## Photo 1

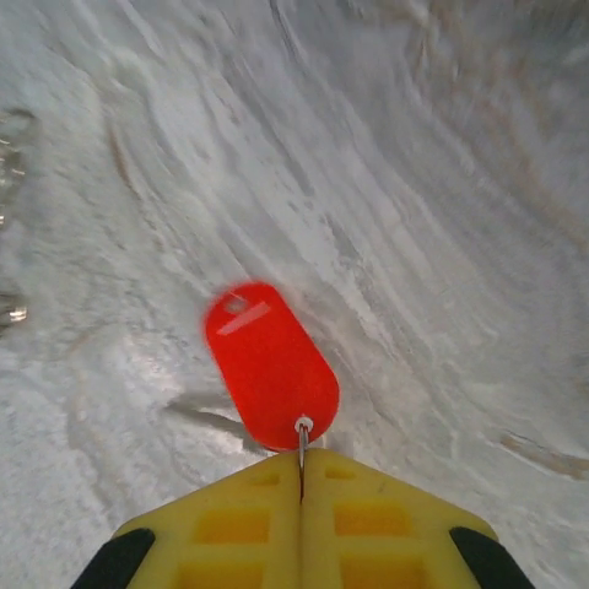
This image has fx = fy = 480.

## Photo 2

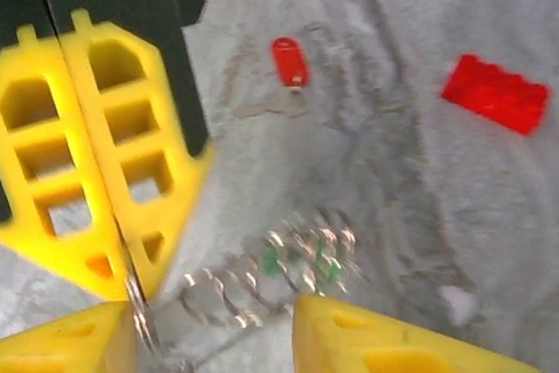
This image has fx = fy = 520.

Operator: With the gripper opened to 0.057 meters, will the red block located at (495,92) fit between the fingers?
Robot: yes
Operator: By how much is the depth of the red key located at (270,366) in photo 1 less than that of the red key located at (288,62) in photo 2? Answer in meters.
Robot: 0.265 meters
